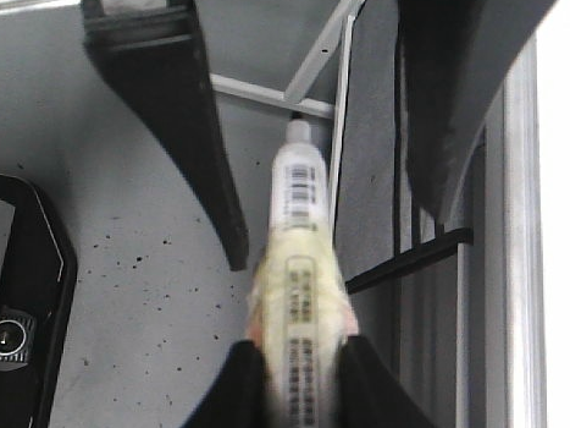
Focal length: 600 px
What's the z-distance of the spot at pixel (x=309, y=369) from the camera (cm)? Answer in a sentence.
The camera is separated from the spot at pixel (x=309, y=369) by 10.1 centimeters.

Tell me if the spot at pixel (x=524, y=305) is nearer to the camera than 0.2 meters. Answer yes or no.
No.

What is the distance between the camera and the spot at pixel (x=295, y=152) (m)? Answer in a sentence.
The estimated depth of the spot at pixel (x=295, y=152) from the camera is 0.149 meters.

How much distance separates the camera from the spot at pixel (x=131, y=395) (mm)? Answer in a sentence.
From where the picture was taken, the spot at pixel (x=131, y=395) is about 1009 millimeters away.

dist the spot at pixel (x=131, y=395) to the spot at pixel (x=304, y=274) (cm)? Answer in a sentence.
The real-world distance between the spot at pixel (x=131, y=395) and the spot at pixel (x=304, y=274) is approximately 97.3 centimeters.

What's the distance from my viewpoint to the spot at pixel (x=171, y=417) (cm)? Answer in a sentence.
The spot at pixel (x=171, y=417) lies at roughly 101.7 centimeters from the camera.

